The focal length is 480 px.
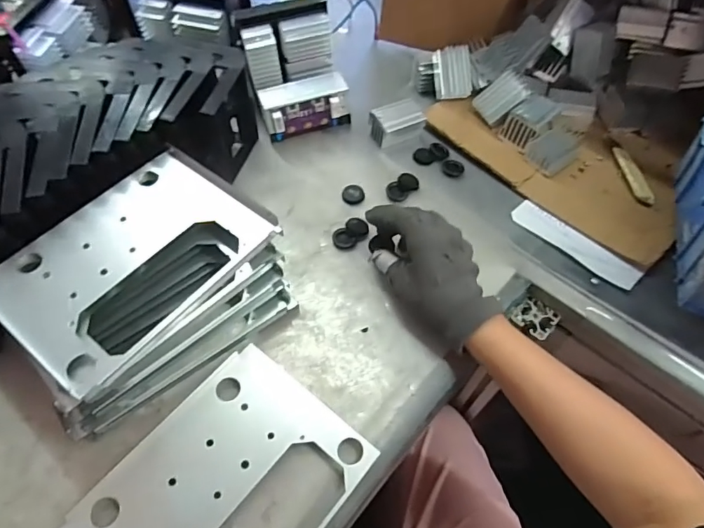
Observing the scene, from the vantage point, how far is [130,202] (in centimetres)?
43.5

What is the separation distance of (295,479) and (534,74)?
1.794 ft

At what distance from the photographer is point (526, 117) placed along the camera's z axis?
0.557 metres

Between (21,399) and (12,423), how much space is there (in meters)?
0.020

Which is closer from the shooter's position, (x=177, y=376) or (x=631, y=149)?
(x=177, y=376)

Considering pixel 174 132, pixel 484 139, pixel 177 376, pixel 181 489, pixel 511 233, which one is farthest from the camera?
pixel 484 139

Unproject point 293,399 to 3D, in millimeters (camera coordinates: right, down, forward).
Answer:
(-49, 113, 400)

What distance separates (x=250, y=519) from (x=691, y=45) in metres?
0.689

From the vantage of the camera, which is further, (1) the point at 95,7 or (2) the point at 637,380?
(1) the point at 95,7

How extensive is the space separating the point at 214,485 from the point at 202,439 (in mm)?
37

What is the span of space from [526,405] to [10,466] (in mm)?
418

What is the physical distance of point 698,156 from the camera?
1.494ft

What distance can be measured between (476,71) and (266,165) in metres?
0.281

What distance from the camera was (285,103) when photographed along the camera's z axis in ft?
1.820

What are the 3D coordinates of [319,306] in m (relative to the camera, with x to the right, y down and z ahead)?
(-0.031, 0.041, 0.465)

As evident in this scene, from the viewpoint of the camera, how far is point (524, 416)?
15.98 inches

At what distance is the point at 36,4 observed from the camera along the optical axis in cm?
54.0

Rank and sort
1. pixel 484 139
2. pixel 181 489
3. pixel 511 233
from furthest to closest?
pixel 484 139
pixel 511 233
pixel 181 489

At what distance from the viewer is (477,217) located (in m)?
0.534

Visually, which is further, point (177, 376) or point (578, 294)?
point (578, 294)

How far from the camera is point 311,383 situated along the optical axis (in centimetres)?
41.8

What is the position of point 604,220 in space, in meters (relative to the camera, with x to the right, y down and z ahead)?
(0.280, -0.048, 0.529)

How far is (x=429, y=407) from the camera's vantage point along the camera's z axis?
423 millimetres
